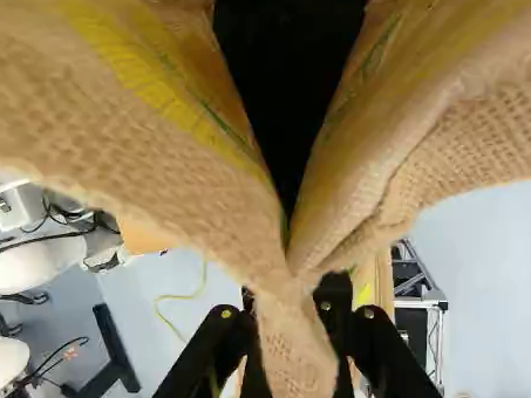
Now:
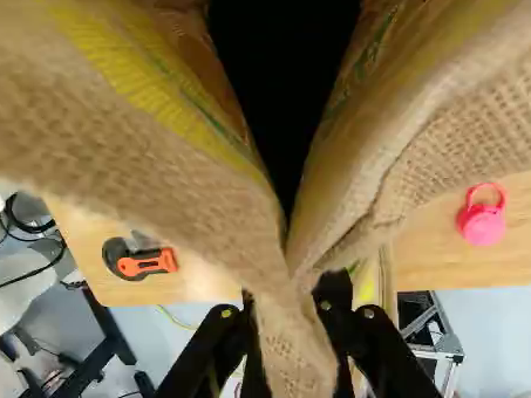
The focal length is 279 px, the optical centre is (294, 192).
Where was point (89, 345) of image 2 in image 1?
[93, 372]
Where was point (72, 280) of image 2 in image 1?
[96, 262]
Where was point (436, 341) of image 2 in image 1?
[423, 293]
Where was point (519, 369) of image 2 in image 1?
[530, 368]
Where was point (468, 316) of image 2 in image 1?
[468, 310]
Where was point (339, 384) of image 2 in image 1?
on the gripper
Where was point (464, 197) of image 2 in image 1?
hidden
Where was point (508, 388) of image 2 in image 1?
[522, 391]
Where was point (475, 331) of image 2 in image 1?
[478, 327]
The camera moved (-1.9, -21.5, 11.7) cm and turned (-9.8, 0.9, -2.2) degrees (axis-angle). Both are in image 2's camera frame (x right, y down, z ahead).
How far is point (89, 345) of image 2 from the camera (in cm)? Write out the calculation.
In image 1: (93, 372)
Lens distortion: small
Corrected for the turn = (93, 372) rotated by (9.8, -0.9, 2.2) degrees = (98, 305)
Shift in y = 305 - 345 = -40 px
Pixels from centre = 305 - 192 = 113 px
Depth = (focal length * move down - pixels from centre * move ahead) / shift = (279 * (-21.5) - 113 * 11.7) / (-40) = (-5998.5 - 1322.1) / (-40) = -7320.6 / (-40) = 183.0 cm
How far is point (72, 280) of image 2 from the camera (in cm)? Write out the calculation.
In image 1: (96, 262)
Lens distortion: small
Corrected for the turn = (96, 262) rotated by (9.8, -0.9, 2.2) degrees = (93, 206)
Shift in y = 206 - 280 = -74 px
Pixels from centre = 206 - 192 = 14 px
Depth = (focal length * move down - pixels from centre * move ahead) / shift = (279 * (-21.5) - 14 * 11.7) / (-74) = (-5998.5 - 163.8) / (-74) = -6162.3 / (-74) = 83.3 cm
